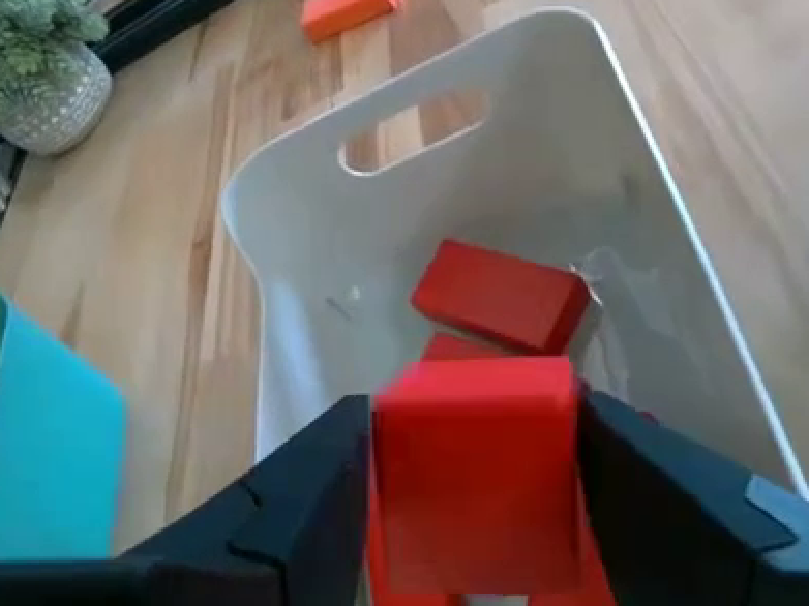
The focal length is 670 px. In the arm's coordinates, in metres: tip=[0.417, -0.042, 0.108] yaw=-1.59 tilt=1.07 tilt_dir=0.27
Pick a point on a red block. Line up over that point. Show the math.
Red block: at (474, 474)
Where the gripper would land: (478, 421)
Gap right in the picture ≈ 0.001 m
Gap up in the picture ≈ -0.012 m
Picture right, in the arm's axes = (cos(yaw), sin(yaw)) = (cos(-1.59), sin(-1.59)) = (-0.019, -1.000)
Picture up, in the arm's axes = (-sin(yaw), cos(yaw)) = (1.000, -0.019)
Move = gap right × picture right + gap up × picture up = 0.001 × (-0.019, -1.000) + (-0.012) × (1.000, -0.019) = (-0.012, -0.001) m
New position = tip + move = (0.417, -0.042) + (-0.012, -0.001) = (0.405, -0.043) m
Distance to move = √((-0.012)² + (-0.001)²) = 0.012 m
Lined up before moving (within 0.02 m)? 0.012 < 0.02, so yes
